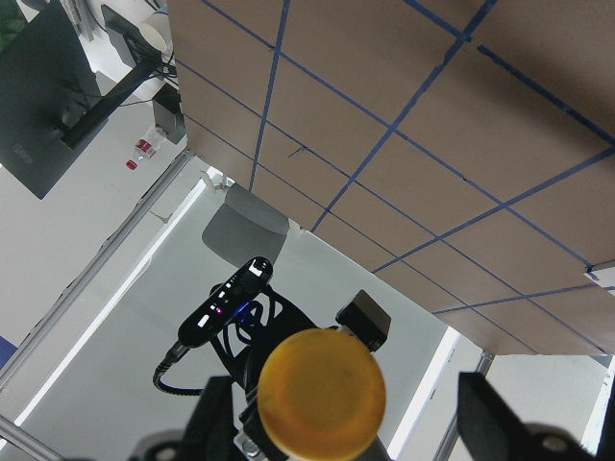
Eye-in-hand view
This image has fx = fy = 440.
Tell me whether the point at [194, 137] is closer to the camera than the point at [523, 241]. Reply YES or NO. NO
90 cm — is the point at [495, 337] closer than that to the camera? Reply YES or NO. NO
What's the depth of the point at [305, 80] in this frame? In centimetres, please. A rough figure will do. The distance from the camera to the point at [305, 80] is 80 cm.
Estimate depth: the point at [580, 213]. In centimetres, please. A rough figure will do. Relative to the camera, the point at [580, 213] sits at a depth of 69 cm.
